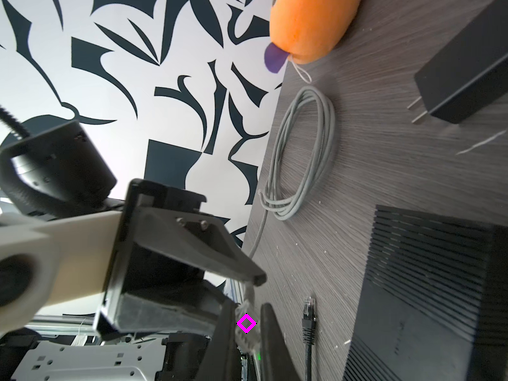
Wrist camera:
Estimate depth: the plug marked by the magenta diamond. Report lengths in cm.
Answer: Roughly 8.2 cm.
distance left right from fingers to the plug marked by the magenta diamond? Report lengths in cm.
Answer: 0.1 cm left to line up with the plug marked by the magenta diamond.
